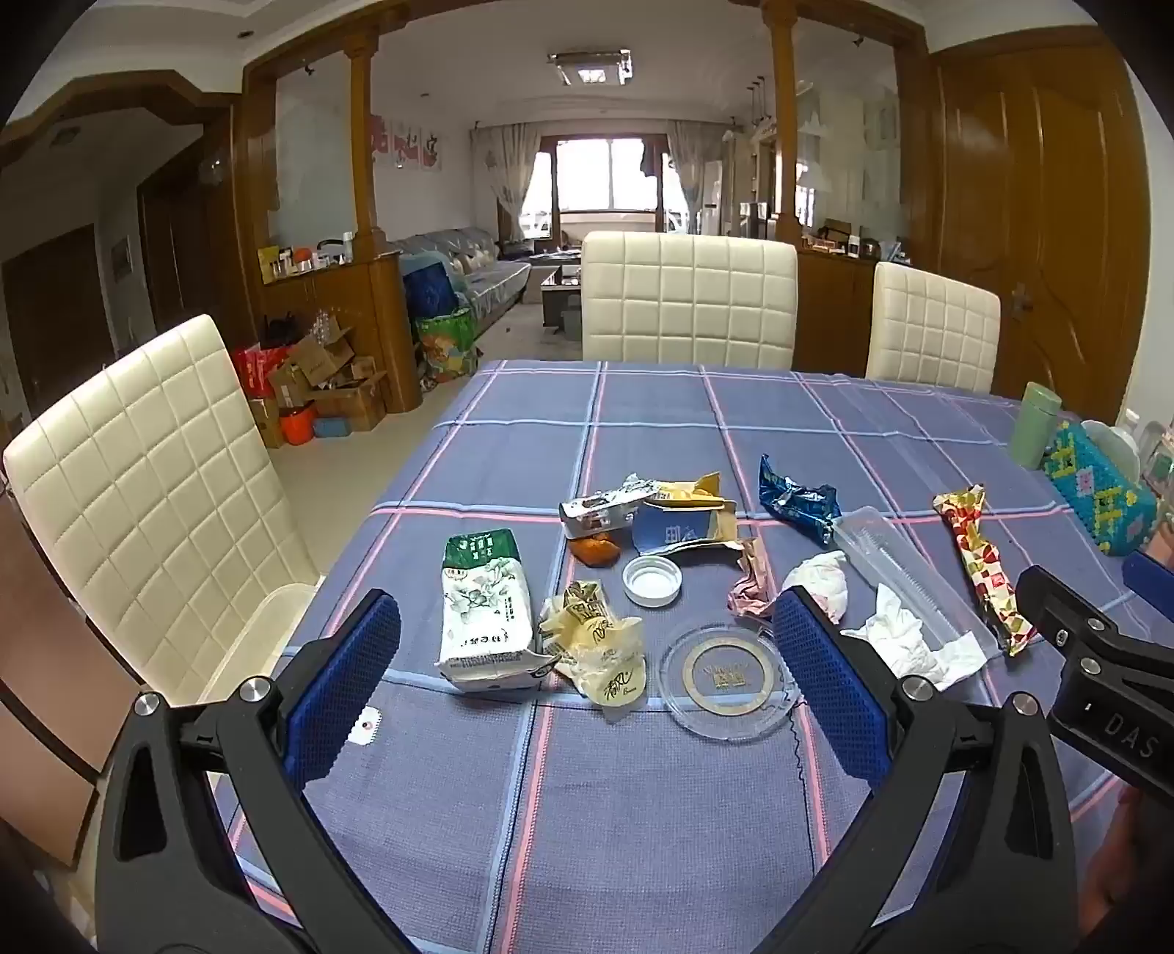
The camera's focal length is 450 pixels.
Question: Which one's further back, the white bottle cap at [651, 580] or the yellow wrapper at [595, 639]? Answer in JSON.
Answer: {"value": "white bottle cap"}

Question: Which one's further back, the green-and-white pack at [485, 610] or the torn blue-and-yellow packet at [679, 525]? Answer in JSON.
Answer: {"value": "torn blue-and-yellow packet"}

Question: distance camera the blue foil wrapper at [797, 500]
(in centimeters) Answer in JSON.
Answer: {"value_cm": 33}

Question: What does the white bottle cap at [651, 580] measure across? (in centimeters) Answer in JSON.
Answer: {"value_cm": 4}

